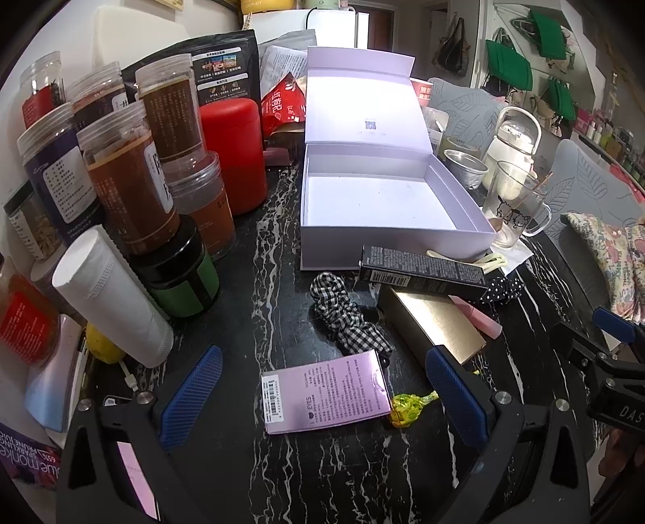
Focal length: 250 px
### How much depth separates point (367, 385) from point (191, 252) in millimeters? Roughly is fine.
29mm

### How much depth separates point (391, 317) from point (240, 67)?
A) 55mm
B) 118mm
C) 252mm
A) 55mm

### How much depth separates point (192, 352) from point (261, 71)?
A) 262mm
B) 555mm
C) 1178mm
A) 262mm

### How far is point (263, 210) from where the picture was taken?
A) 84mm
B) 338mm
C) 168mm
B) 338mm

